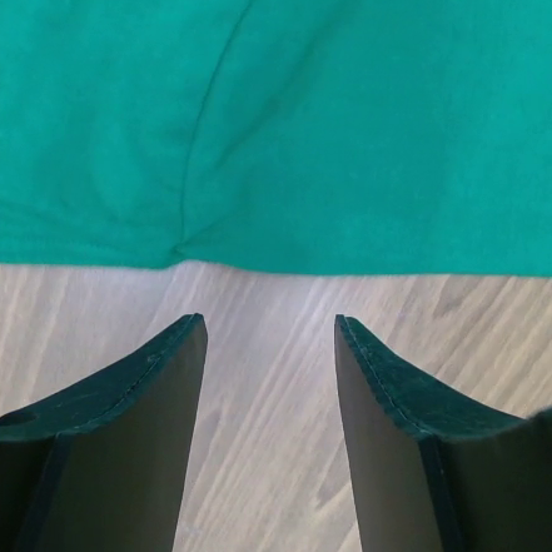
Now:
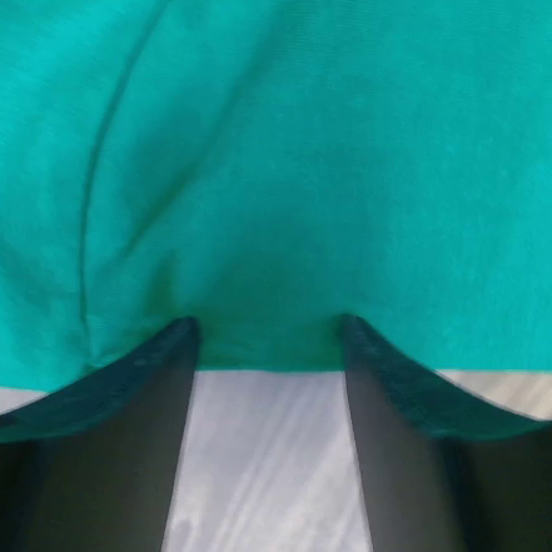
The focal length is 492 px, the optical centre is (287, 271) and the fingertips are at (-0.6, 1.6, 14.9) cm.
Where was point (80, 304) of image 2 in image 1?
[181, 197]
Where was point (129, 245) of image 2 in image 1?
[222, 158]
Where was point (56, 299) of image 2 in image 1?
[164, 190]
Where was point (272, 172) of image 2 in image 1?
[333, 109]
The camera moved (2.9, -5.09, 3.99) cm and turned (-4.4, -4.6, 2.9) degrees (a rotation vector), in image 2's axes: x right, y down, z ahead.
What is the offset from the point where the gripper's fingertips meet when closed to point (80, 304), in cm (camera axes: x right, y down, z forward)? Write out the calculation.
Same point in image 1: (181, 197)
Lens distortion: small
With the camera's turn undone = (181, 197) rotated by (4.4, 4.6, -2.9) degrees = (216, 164)
Disparity in y = 164 - 304 = -140 px
Pixels from centre = 164 - 271 = -107 px
Depth = (focal length * move down - pixels from centre * move ahead) / disparity = (492 * (-5.09) - (-107) * 3.99) / (-140) = (-2504.28 - (-426.93)) / (-140) = -2077.35 / (-140) = 14.8 cm
Right of the camera = (x - centre x) * depth / focal length = (80 - 287) * 14.8 / 492 = -6.2 cm
Down from the camera = (y - centre y) * depth / focal length = (304 - 271) * 14.8 / 492 = 1.0 cm
Offset = (right, down, depth) - fingertips = (-6.2, 1.0, 14.8) - (-0.6, 1.6, 14.9) = (-5.6, -0.6, -0.1) cm
Would closing now pinch that exact spot? no
